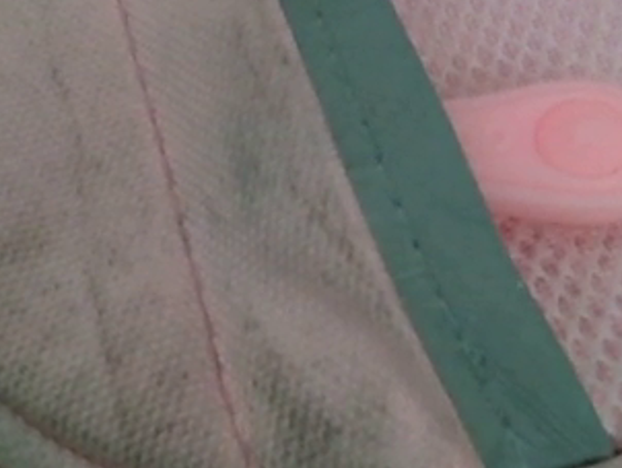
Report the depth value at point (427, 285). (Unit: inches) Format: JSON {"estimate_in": 2.7}
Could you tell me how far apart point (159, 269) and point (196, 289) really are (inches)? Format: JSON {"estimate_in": 0.2}
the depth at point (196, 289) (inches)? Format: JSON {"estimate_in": 3.0}
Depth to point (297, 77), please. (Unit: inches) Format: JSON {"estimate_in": 3.0}
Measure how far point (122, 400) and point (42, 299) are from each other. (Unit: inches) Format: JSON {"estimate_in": 0.5}
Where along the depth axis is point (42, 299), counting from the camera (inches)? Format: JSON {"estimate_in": 3.1}
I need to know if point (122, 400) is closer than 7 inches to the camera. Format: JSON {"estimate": true}
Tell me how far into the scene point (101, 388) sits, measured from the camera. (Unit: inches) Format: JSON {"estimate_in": 3.0}
